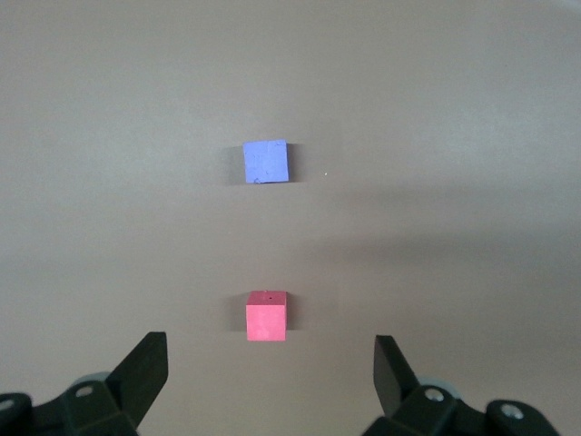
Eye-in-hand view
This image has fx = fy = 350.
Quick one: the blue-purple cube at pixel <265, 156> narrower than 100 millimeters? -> yes
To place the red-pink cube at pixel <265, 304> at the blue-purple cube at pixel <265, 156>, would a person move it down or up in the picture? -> up
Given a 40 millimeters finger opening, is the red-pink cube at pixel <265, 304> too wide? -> yes
